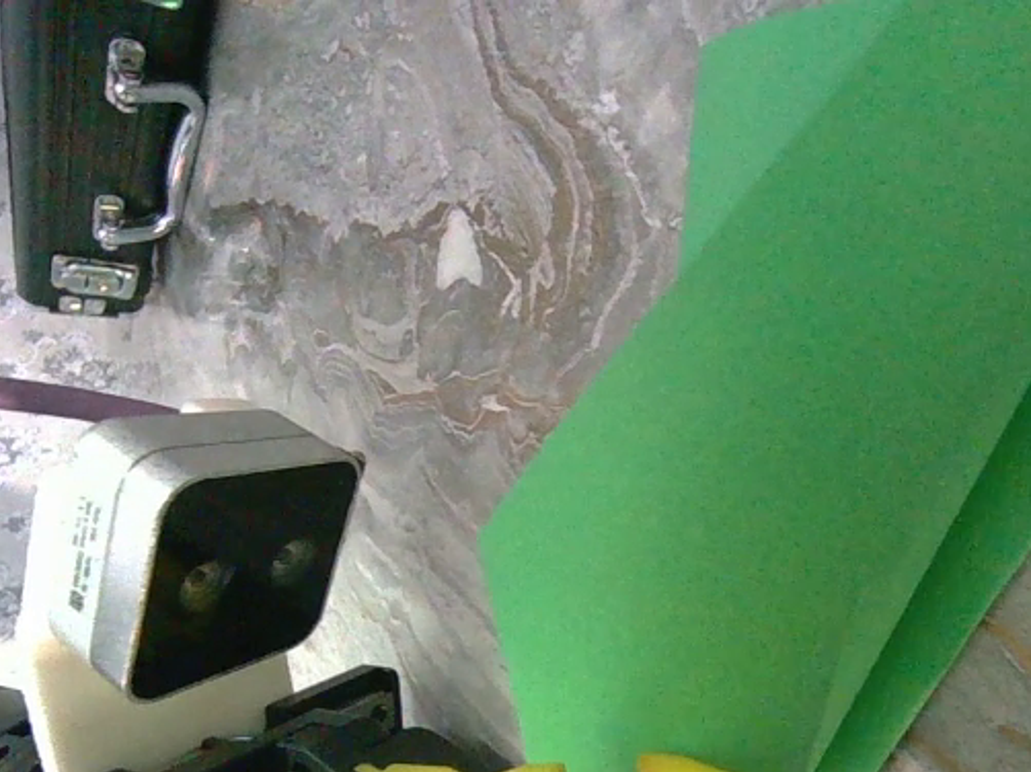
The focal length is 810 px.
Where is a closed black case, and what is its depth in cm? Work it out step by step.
Position in the image: (89, 124)
Endpoints: (9, 158), (196, 158)
Apparent span = 196 - 9 = 187 px
True span: about 8.5 cm
Depth = focal length * true span / apparent span = 810 * 8.5 / 187 = 36.8 cm
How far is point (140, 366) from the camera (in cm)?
56.3
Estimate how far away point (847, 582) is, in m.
0.102
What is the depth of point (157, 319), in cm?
50.2
